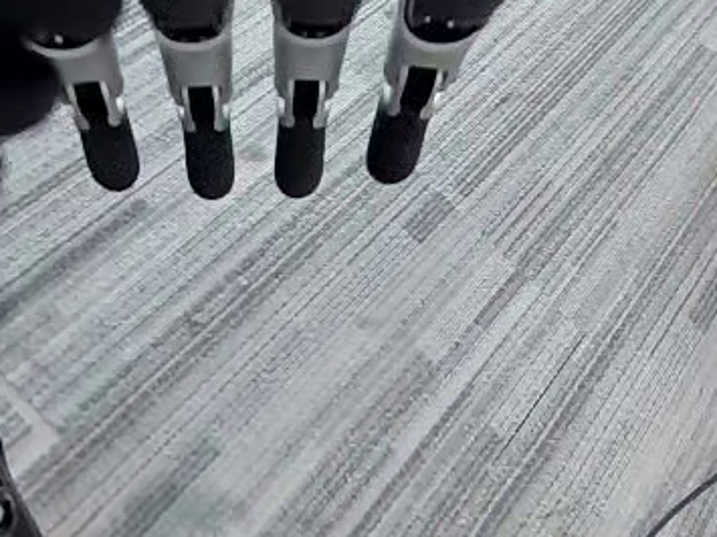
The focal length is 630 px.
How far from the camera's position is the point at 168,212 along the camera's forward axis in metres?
0.658

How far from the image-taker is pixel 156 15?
14.1cm

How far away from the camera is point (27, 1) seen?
0.059 meters

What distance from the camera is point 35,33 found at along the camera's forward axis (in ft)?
0.206

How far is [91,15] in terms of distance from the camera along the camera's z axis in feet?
0.212

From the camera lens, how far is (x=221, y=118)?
18.2cm
